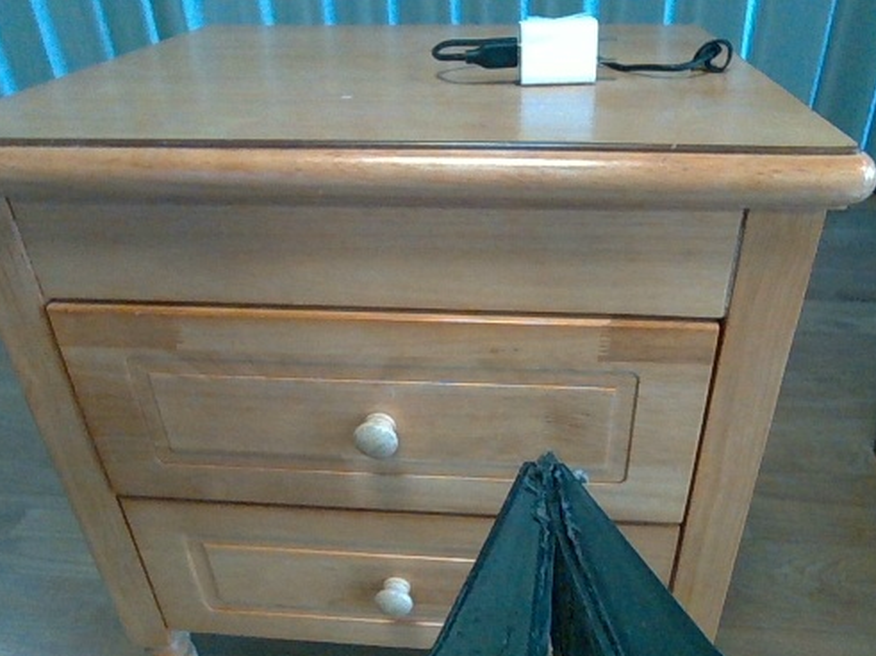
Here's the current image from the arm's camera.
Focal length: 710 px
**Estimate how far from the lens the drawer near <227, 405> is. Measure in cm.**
42.4 cm.

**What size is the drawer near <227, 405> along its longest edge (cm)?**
36.9 cm.

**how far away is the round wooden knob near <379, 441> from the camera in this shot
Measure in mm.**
407 mm.

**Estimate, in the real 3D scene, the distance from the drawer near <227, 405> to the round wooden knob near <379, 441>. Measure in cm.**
9.6 cm.

